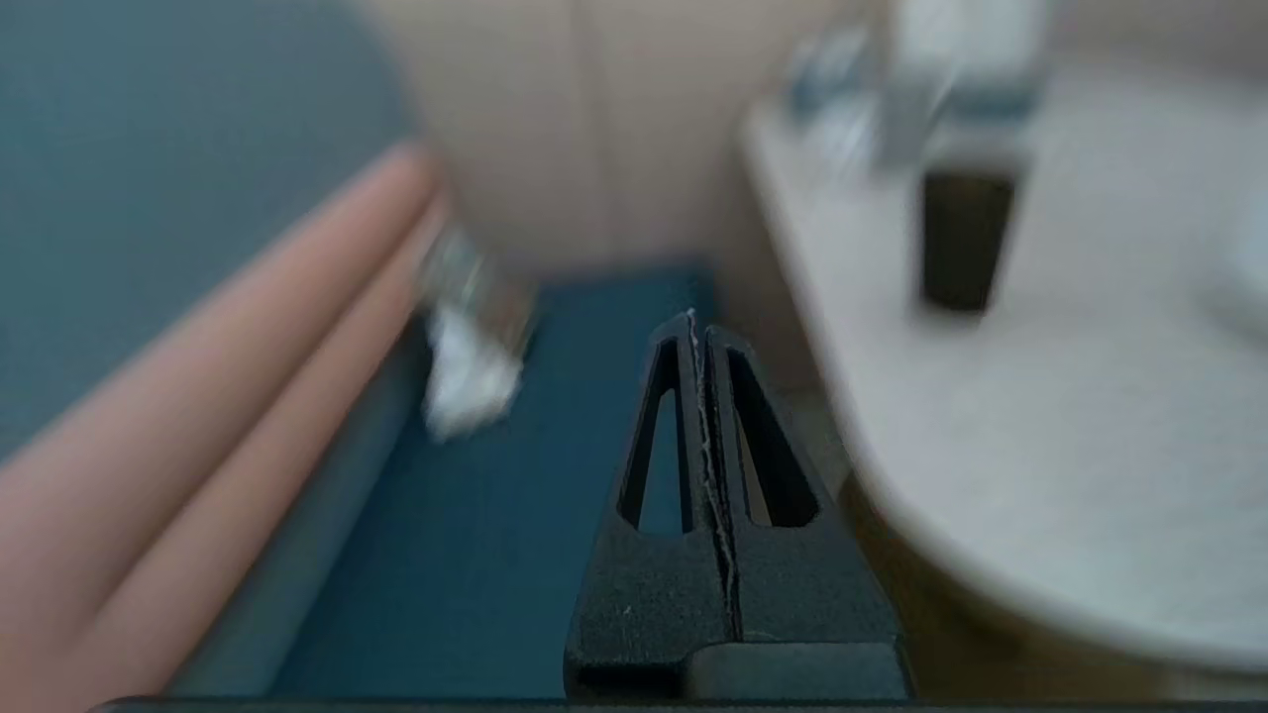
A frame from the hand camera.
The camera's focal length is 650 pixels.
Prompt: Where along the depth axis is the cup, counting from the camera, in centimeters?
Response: 47.7

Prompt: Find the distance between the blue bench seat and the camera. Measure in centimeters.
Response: 79.4

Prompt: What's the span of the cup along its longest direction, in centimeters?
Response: 11.0

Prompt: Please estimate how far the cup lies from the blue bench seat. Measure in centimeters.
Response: 63.6

